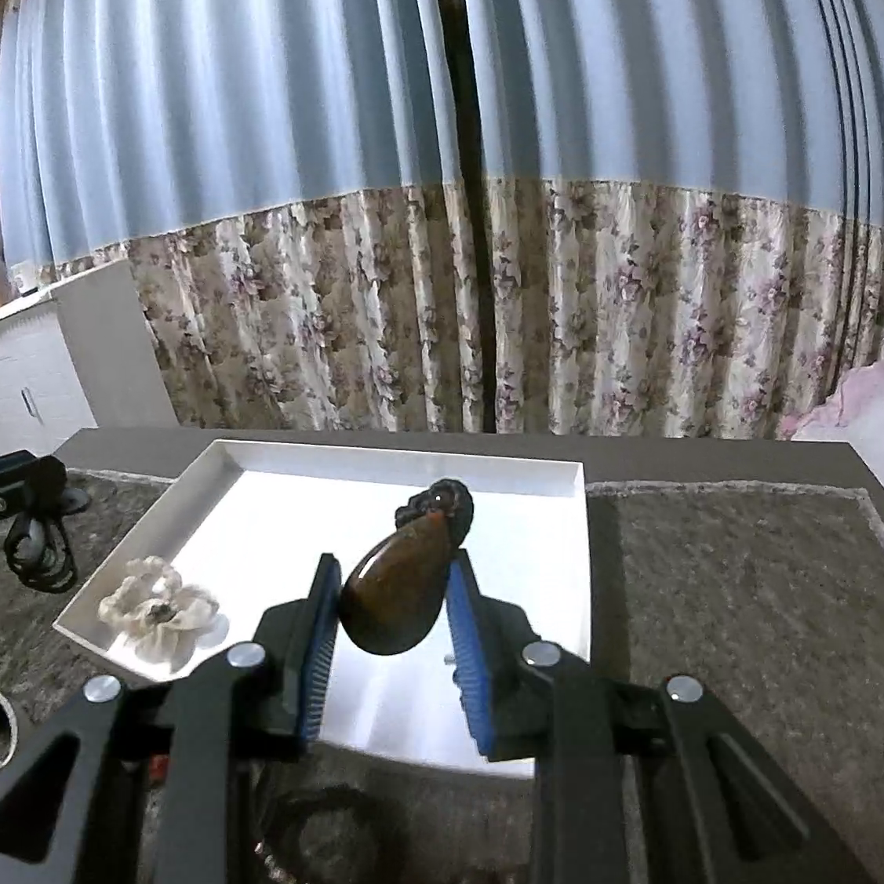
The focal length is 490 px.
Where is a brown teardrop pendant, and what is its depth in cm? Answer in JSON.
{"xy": [395, 590], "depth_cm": 11.2}
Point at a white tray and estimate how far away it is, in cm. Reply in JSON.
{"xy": [247, 523], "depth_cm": 38.8}
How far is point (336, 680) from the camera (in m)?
0.257
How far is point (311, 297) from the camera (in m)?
1.511
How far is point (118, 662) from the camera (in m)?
0.234
